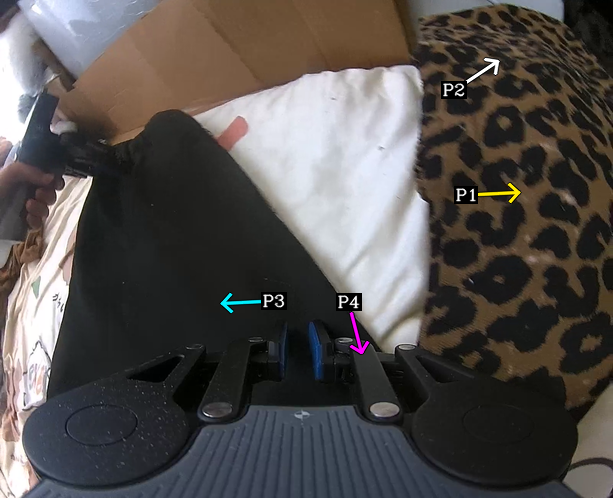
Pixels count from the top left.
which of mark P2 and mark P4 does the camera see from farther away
mark P2
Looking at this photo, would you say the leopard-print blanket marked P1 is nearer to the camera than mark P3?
yes
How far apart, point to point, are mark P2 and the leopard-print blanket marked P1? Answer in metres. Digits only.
0.095
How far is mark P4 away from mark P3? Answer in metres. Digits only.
0.117
